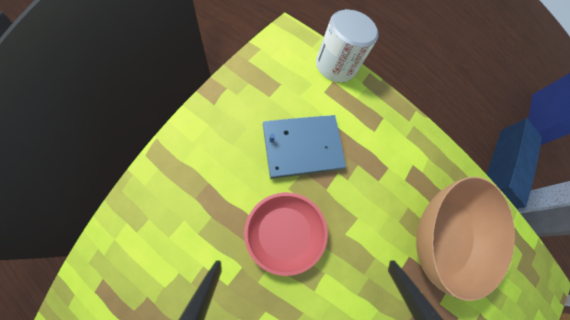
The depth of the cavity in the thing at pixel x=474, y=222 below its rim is 0.080 m.
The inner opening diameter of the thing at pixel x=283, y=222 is 0.103 m.
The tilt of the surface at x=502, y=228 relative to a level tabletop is 81 deg.
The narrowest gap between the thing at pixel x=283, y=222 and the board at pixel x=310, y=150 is 0.027 m.
